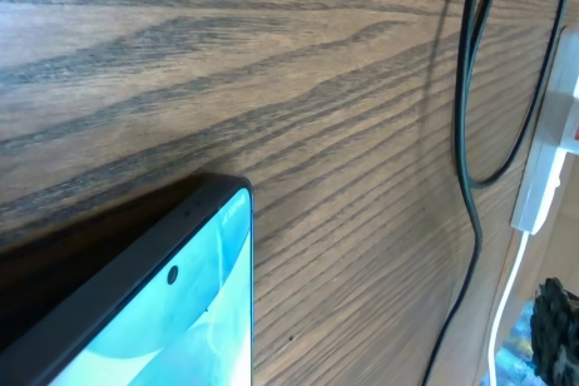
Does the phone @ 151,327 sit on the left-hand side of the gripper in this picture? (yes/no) yes
